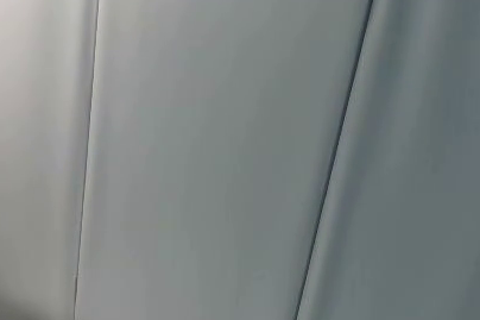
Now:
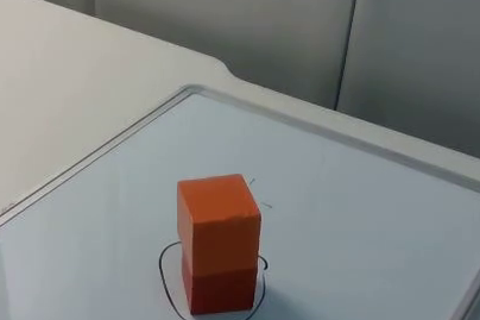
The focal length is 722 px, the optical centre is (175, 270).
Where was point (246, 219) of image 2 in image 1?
out of view
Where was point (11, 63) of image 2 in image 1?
out of view
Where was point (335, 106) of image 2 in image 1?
out of view
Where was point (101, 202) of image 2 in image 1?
out of view
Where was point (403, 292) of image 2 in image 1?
out of view
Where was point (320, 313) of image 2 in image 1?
out of view
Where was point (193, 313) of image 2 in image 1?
out of view
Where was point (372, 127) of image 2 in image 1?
out of view
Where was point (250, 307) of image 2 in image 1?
out of view
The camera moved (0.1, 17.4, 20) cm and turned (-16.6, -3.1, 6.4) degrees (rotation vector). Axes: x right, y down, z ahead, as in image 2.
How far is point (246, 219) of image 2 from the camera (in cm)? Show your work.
In image 1: out of view, so can't triangulate
Estimated depth: about 49.7 cm
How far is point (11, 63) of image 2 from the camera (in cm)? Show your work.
In image 1: out of view, so can't triangulate
Estimated depth: about 89.0 cm
